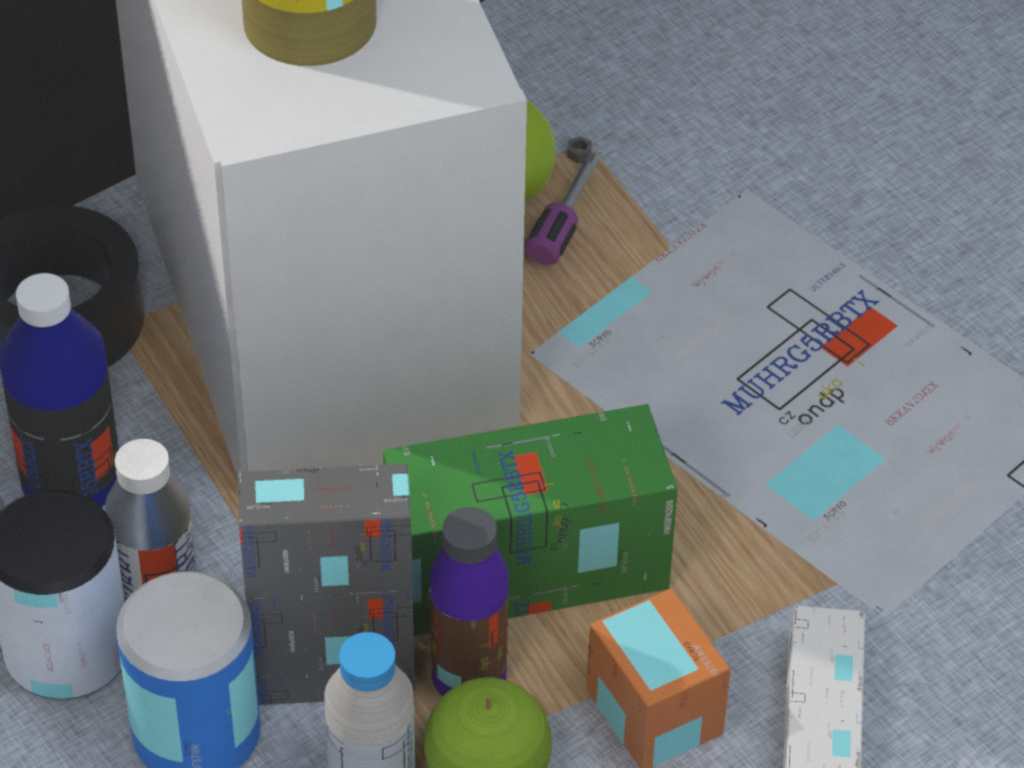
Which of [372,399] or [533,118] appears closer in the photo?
[372,399]

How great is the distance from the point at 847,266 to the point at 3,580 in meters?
0.621

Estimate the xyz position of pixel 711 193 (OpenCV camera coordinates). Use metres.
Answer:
(0.135, -0.129, 2.026)

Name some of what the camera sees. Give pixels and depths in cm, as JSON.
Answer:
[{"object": "nut", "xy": [578, 145], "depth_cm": 204.9}]

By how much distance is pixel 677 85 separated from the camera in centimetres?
209.5

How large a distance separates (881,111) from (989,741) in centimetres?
52.3

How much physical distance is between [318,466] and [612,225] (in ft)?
0.953

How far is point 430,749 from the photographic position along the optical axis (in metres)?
1.678

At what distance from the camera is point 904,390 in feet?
6.276

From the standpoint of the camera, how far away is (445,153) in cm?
167.8

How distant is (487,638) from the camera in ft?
5.593

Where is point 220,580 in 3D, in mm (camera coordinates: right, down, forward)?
(-162, 109, 1673)

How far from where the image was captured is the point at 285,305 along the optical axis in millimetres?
1729

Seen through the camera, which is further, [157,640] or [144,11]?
[144,11]

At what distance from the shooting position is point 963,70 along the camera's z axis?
2.108 m

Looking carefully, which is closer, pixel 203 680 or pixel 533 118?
pixel 203 680

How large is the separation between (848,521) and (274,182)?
1.424 feet

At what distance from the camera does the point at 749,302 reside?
6.433 ft
